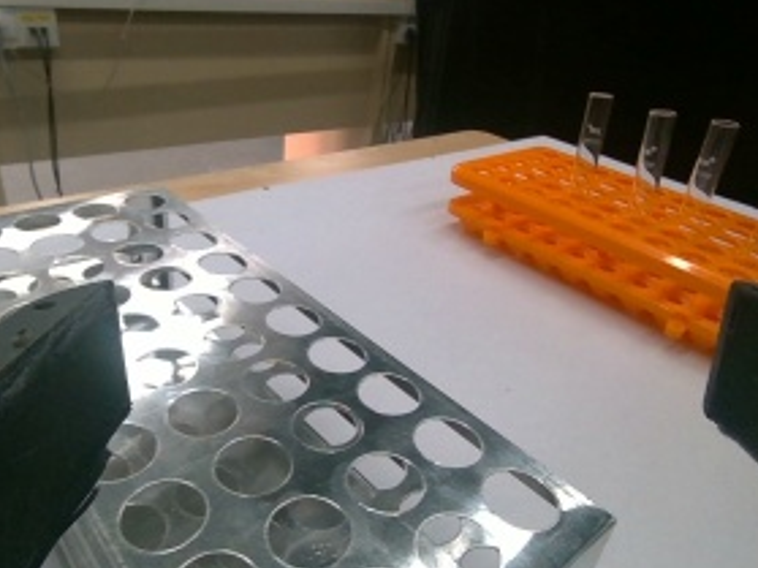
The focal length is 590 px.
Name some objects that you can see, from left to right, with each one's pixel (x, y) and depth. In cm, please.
- electrical outlet: [403, 31]; 186.3 cm
- clear glass test tube: [599, 107]; 38.2 cm
- clear glass test tube: [658, 129]; 35.0 cm
- clear glass test tube: [721, 134]; 34.4 cm

